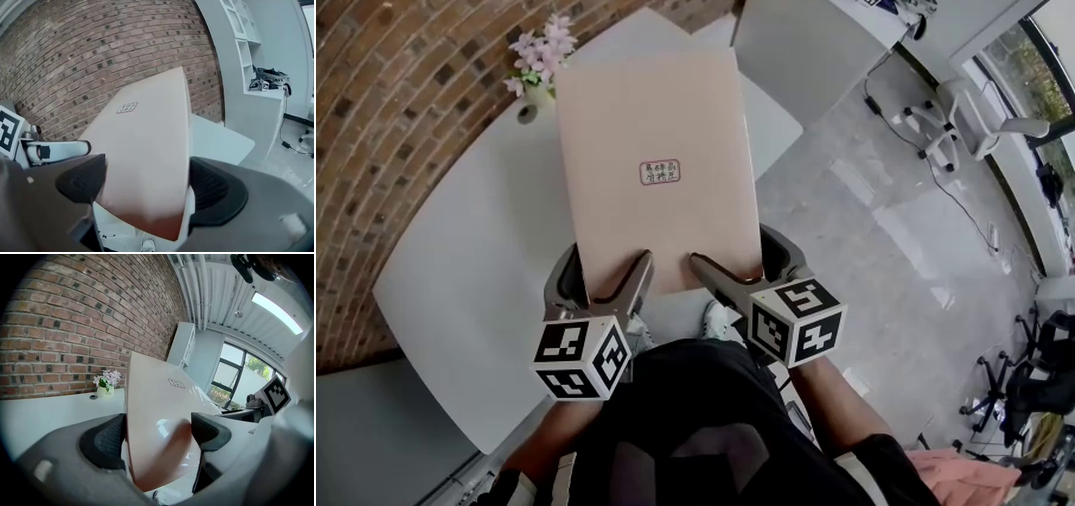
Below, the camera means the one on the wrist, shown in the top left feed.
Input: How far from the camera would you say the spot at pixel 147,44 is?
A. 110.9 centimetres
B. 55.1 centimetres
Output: B
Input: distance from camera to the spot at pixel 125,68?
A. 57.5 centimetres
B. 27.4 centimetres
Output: A
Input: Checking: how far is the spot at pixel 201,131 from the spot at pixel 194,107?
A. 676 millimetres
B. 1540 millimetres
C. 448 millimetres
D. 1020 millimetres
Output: C
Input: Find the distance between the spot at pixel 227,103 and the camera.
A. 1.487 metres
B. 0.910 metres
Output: B
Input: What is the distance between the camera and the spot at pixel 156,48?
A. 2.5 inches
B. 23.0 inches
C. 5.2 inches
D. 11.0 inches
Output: B
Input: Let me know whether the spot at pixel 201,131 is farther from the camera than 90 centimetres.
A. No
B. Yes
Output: A
